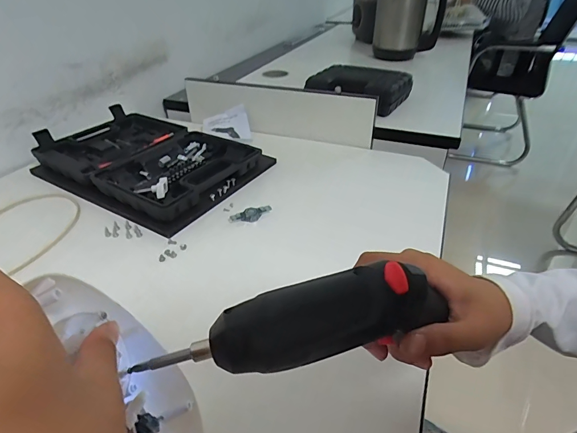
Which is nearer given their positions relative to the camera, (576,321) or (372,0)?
(576,321)

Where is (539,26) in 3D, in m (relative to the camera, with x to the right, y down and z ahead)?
(1.246, -0.946, 1.826)

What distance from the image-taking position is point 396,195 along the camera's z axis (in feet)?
2.285

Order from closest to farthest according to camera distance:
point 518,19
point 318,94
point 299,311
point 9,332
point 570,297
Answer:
point 9,332 < point 299,311 < point 570,297 < point 318,94 < point 518,19

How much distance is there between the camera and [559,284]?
273 mm

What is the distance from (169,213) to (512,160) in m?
2.124

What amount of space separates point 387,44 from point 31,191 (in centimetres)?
126.6

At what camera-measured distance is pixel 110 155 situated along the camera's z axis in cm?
62.9

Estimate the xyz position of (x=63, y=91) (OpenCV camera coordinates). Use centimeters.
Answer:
(-41.9, -23.3, 68.4)

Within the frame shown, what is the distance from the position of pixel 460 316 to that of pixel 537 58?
7.371 feet

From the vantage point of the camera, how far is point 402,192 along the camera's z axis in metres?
0.686

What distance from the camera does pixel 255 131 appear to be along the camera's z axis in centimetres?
74.4

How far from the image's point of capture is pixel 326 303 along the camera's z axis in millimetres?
192

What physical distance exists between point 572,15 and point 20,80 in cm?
222.3

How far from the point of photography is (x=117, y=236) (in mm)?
478

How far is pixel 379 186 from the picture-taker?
70.0cm

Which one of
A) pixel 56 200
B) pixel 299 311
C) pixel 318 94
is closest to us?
pixel 299 311

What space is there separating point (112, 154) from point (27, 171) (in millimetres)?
142

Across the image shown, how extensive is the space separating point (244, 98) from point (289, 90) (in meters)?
0.096

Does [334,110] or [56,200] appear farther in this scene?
[334,110]

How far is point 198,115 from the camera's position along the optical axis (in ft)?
2.580

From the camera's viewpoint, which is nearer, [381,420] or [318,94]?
[381,420]

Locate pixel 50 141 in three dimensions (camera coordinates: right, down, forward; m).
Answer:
(-0.407, -0.128, 0.628)
